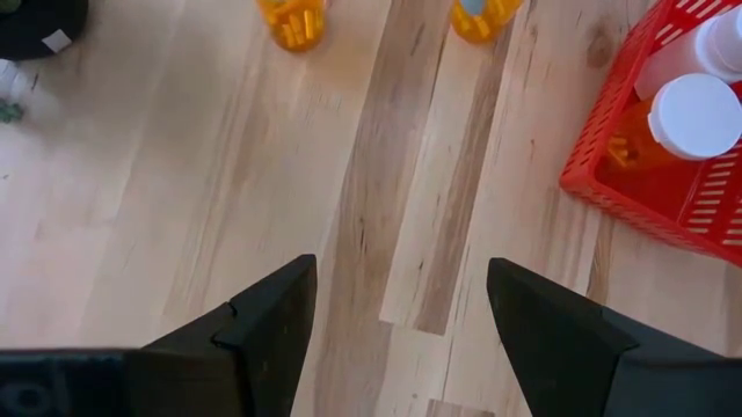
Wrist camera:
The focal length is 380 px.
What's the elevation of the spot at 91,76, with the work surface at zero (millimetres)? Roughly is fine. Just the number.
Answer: 0
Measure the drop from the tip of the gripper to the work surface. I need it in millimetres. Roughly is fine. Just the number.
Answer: 134
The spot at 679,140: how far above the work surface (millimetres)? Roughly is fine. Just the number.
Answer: 68
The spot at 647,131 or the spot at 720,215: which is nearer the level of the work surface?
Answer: spot at 720,215
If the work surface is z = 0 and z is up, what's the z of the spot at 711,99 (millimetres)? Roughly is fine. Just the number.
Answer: 68
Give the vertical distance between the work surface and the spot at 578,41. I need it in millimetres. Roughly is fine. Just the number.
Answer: 0
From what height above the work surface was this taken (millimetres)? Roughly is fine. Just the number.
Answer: 244
